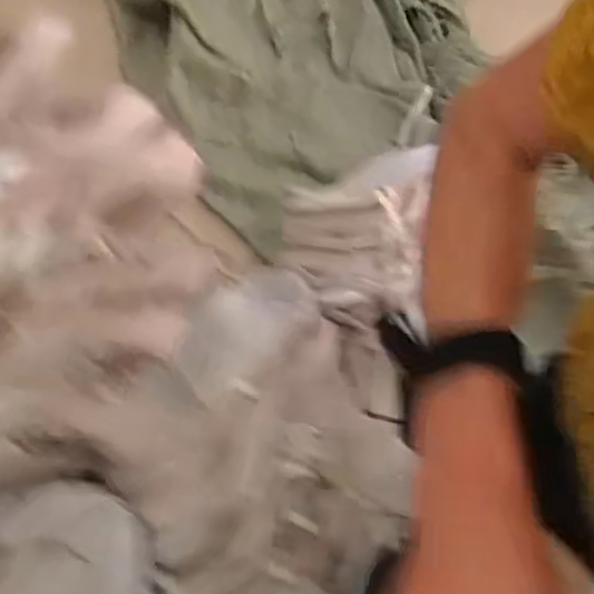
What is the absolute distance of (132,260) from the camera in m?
0.56

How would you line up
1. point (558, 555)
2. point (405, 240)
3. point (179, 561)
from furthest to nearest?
point (405, 240)
point (179, 561)
point (558, 555)

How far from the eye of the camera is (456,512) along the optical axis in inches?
11.53

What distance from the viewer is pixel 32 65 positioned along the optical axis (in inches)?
20.58

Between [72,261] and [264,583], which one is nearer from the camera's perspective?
[72,261]

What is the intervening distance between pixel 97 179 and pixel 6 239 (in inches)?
2.89

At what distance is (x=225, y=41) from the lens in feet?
3.03

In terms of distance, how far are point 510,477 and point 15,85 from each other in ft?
1.38

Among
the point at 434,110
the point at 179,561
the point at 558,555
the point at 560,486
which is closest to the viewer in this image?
the point at 558,555

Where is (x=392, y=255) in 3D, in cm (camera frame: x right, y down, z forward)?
(9.3, -4.1, 70.6)

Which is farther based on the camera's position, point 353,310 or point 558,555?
point 353,310

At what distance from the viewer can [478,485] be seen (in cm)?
29.8

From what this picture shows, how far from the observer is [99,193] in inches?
21.01

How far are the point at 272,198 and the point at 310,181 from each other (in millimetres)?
53

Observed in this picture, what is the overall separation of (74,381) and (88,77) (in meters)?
0.22

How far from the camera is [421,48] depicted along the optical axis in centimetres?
89.1

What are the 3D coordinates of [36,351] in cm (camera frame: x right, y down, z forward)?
(-17.7, 3.5, 52.9)

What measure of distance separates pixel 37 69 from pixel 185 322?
224 millimetres

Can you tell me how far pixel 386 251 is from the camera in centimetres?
70.5

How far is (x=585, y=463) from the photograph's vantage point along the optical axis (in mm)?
395

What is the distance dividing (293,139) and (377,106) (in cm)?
11.2

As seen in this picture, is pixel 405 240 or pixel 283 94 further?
pixel 283 94

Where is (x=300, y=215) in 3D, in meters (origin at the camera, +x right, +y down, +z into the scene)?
(0.004, -0.085, 0.760)
